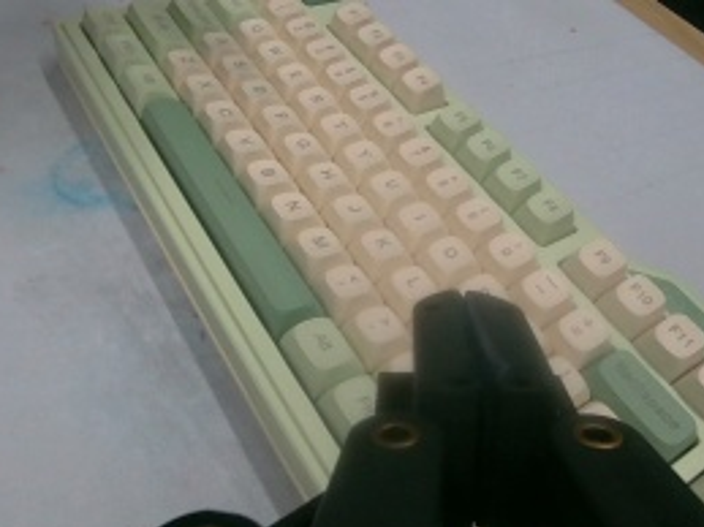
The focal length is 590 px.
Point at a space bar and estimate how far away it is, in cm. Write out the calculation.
Position in the image: (286, 305)
Opposite edges: (204, 227), (248, 200)
Span in the image = √((248 - 204)² + (227 - 200)²) = 52 px
Real span ≈ 1.7 cm
Distance from the camera = focal length · real span / span in the image = 590 · 1.7 / 52 = 19.3 cm
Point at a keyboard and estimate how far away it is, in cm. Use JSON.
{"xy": [338, 194], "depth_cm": 21.5}
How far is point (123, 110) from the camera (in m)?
0.229
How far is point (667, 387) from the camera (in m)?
0.190
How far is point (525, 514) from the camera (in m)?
0.081
